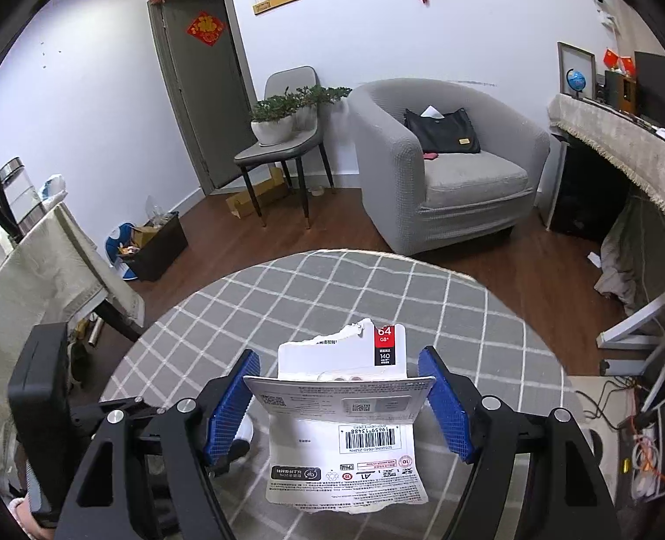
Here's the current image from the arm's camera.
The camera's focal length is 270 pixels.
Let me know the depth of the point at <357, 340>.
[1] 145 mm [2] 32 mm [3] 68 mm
[1] 145 mm
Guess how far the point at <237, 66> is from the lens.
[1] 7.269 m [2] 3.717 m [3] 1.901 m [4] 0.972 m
[3] 1.901 m
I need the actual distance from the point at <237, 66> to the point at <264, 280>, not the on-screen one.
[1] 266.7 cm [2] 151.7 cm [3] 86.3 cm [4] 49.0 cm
[1] 266.7 cm
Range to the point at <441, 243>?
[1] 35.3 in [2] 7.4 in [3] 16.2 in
[1] 35.3 in
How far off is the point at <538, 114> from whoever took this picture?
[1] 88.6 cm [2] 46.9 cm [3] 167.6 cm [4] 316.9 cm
[1] 88.6 cm
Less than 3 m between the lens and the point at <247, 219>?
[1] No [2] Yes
[2] Yes
